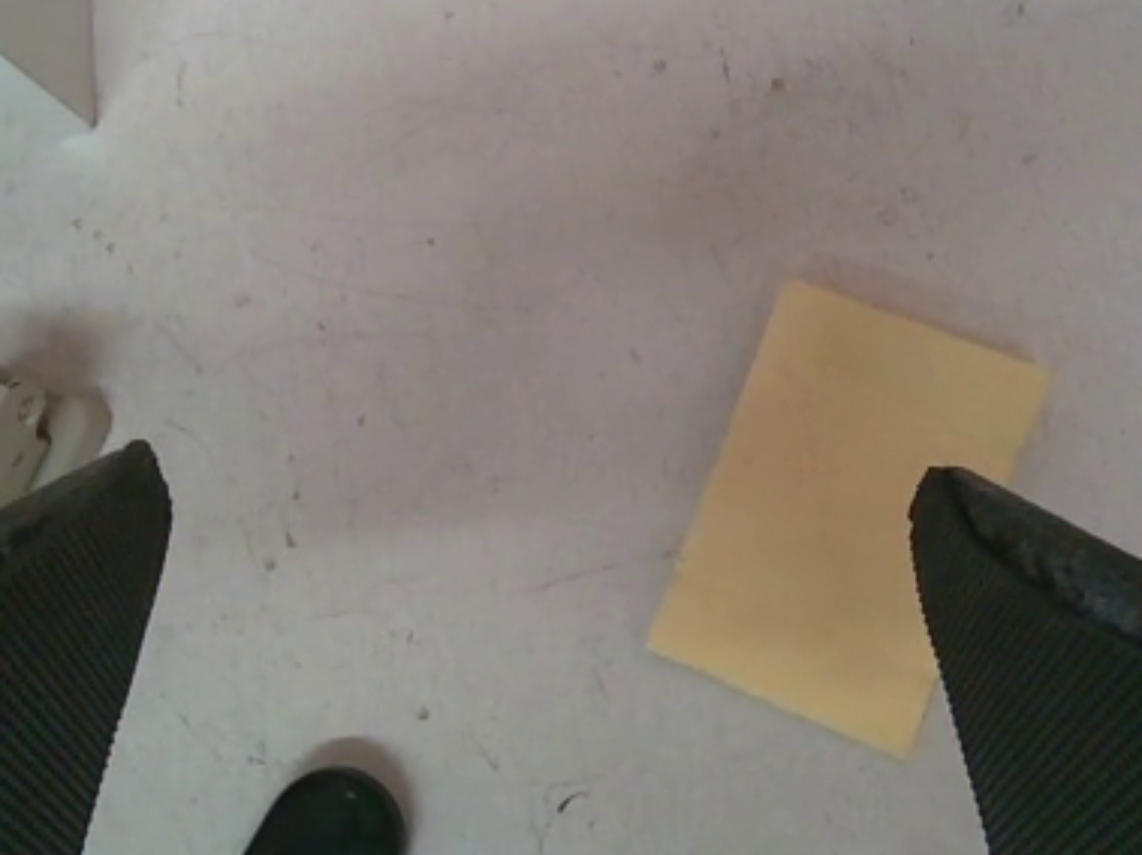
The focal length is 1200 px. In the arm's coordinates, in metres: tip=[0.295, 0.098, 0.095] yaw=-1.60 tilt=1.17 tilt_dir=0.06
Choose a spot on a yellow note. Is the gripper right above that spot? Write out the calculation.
Yellow note: pixel (857, 519)
Where the gripper would land: (635, 563)
Gap right in the image ≈ 0.043 m
Gap up in the image ≈ 0.007 m
Image right, in the arm's axes = (cos(yaw), sin(yaw)) = (cos(-1.60), sin(-1.60)) = (-0.029, -1.000)
Image up, in the arm's axes = (-sin(yaw), cos(yaw)) = (1.000, -0.029)
Move = gap right × image right + gap up × image up = 0.043 × (-0.029, -1.000) + 0.007 × (1.000, -0.029) = (0.006, -0.043) m
Goal = tip + move = (0.295, 0.098) + (0.006, -0.043) = (0.301, 0.055) m
Length of the move = √(0.006² + (-0.043)²) = 0.043 m
Lined up (within 0.02 m)? 0.043 ≥ 0.02, so no
